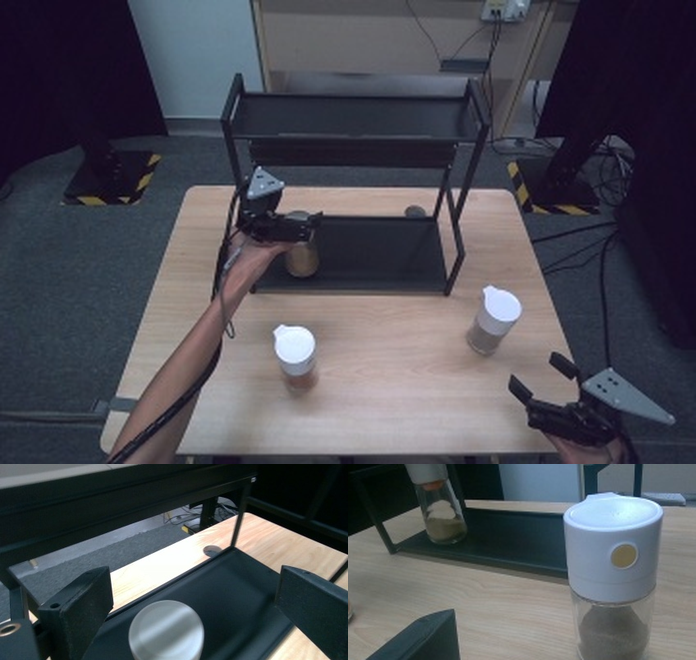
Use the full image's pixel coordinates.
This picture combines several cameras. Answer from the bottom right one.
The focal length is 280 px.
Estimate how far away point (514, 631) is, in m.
0.321
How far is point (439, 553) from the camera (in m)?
0.497
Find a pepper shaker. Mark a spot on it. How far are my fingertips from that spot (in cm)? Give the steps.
Where the fingertips would meet: pixel (577, 619), depth: about 11.2 cm
Pepper shaker: pixel (612, 581), depth: about 18.9 cm
Forward = object depth - fingertip depth = 18.9 - 11.2 = 7.7 cm
Right of the fingertips: about 3.0 cm
Down from the fingertips: about -2.2 cm
Straight-line distance = sqrt(forward^2 + right^2 + down^2) = sqrt(7.7^2 + 3.0^2 + (-2.2)^2) = 8.6 cm
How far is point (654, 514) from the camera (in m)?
0.175
